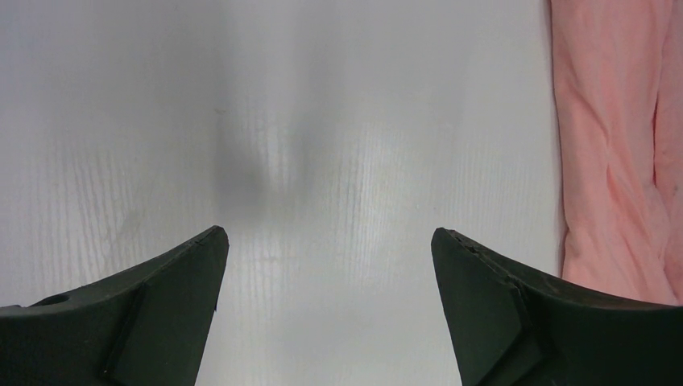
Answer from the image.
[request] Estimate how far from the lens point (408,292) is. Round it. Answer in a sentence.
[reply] The distance between the lens and point (408,292) is 25 centimeters.
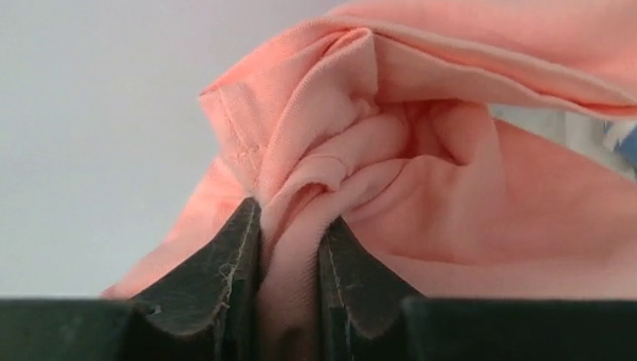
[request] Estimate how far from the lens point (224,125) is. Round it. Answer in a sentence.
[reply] The distance between the lens and point (224,125) is 14 centimeters.
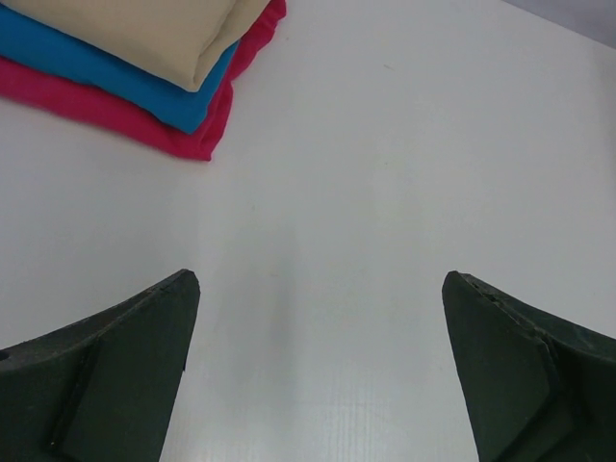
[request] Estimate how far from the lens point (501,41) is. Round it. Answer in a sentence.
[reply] The distance between the lens and point (501,41) is 50 centimeters.
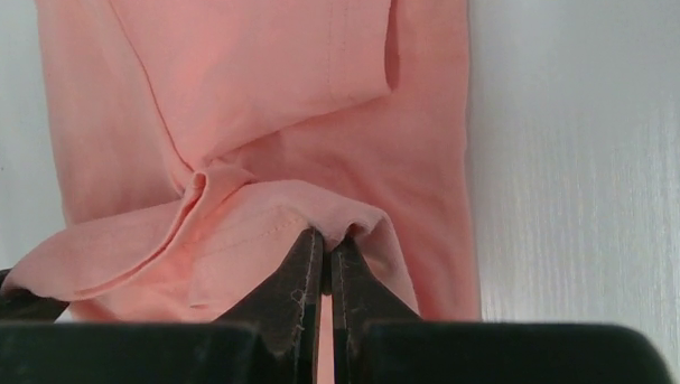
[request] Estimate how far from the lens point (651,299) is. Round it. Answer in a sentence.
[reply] The distance between the lens and point (651,299) is 17 centimeters.
